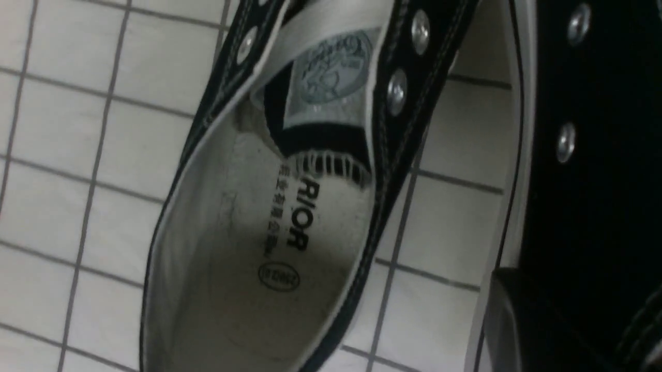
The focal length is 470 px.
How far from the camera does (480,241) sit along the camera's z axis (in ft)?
0.63

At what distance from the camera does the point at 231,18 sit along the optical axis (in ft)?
0.68

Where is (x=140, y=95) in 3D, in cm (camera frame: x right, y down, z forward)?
(-9.2, -4.5, 21.7)

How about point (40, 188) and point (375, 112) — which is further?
point (40, 188)

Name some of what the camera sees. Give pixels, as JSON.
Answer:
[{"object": "held shoe", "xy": [595, 155]}]

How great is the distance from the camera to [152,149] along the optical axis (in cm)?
21.6

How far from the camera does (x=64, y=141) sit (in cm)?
22.5

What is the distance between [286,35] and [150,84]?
118mm

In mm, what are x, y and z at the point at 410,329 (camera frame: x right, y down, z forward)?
(29, 57, 198)

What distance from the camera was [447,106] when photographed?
19.3 cm

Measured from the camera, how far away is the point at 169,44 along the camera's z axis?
214 mm

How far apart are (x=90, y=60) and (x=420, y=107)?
0.17m

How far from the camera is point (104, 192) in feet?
0.73

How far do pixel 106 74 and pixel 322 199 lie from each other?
4.80 inches

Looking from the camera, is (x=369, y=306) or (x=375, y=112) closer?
(x=375, y=112)

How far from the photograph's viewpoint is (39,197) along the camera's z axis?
22.8 cm

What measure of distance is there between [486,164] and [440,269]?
0.05 m

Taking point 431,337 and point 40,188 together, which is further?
point 40,188
